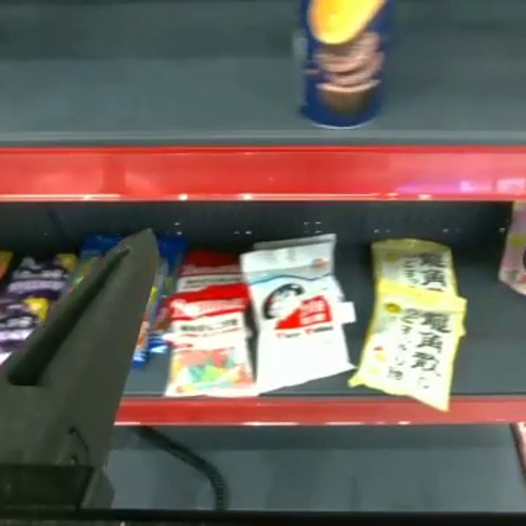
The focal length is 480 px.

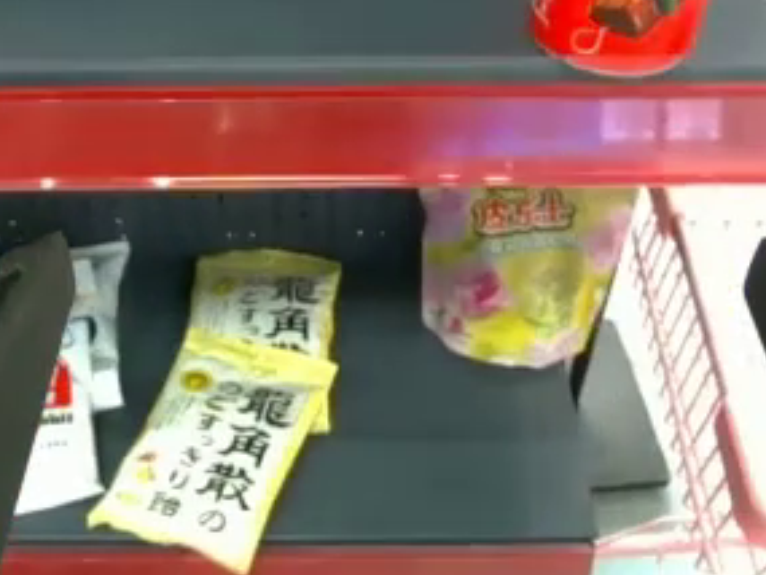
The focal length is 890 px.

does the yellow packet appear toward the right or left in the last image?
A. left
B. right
A
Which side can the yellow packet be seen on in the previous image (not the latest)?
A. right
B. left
A
